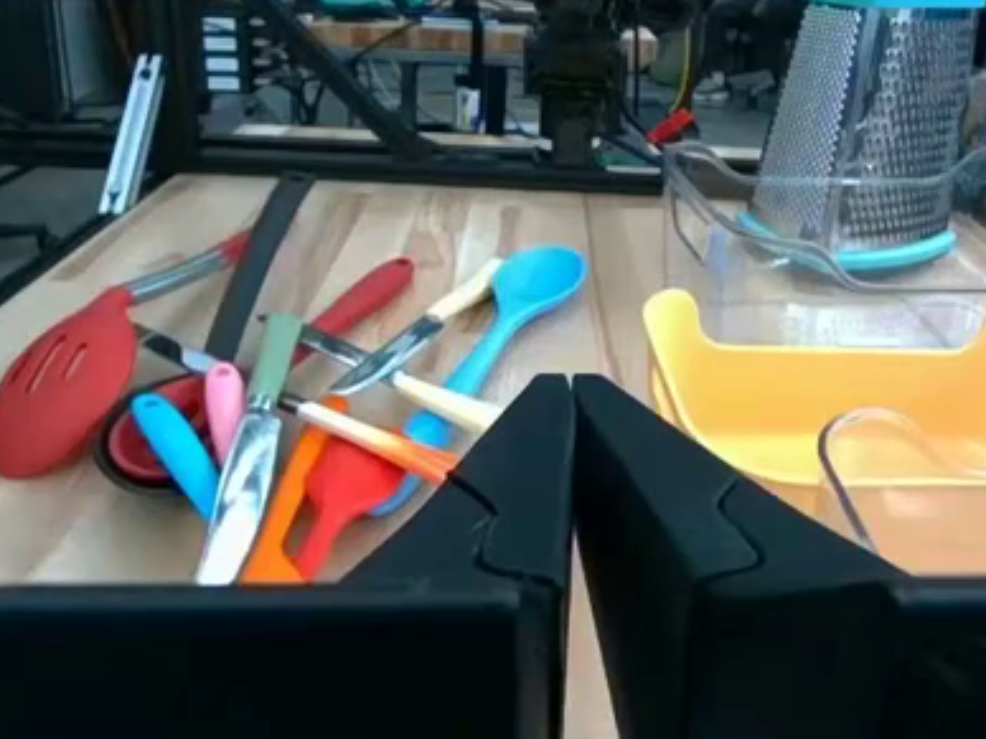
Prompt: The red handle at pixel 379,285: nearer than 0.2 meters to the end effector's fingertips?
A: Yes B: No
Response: B

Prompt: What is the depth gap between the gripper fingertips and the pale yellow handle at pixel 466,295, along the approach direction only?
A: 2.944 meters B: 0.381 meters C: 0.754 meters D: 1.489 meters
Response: B

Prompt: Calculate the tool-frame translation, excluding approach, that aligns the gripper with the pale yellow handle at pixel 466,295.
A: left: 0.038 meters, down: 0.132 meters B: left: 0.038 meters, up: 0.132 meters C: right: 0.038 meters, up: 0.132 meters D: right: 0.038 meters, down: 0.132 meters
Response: A

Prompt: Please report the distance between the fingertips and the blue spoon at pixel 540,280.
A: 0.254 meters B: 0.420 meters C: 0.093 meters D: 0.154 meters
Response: B

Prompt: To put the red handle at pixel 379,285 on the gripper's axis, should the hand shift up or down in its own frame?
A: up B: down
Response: B

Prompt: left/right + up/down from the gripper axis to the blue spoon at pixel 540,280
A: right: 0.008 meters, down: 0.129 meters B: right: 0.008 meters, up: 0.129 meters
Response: A

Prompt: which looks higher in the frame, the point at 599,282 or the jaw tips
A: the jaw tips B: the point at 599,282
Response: B

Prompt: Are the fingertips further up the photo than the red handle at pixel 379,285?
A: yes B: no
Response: B

